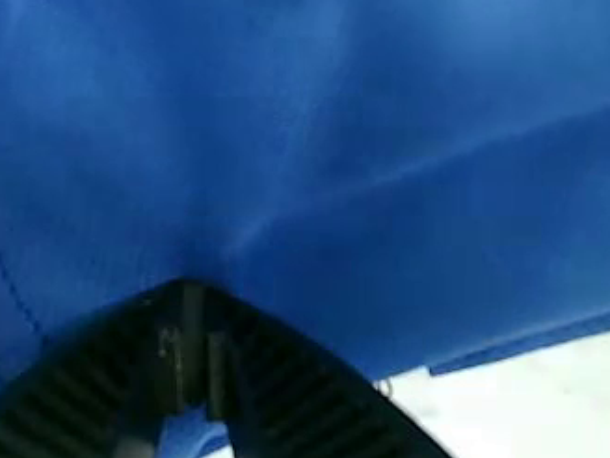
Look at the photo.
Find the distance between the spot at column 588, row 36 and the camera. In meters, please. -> 0.117
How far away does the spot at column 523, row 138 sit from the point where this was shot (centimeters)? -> 12.3
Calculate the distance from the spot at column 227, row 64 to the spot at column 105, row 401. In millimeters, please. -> 46
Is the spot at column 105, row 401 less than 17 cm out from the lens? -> yes
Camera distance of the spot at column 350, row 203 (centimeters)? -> 12.5
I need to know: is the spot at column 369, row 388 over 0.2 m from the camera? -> no
